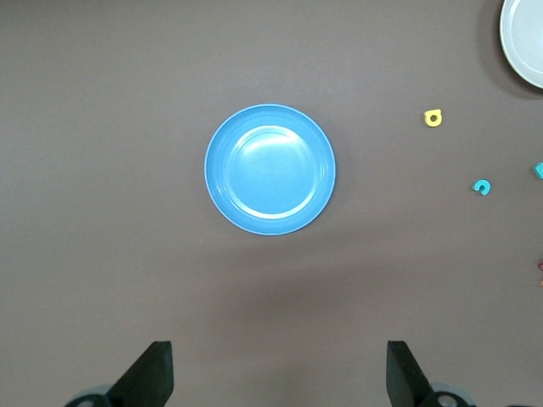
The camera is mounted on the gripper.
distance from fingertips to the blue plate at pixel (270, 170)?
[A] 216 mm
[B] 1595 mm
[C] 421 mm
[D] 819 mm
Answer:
C
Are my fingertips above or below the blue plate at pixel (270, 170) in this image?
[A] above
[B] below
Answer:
B
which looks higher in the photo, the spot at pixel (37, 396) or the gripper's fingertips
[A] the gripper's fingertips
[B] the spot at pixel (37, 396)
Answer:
A
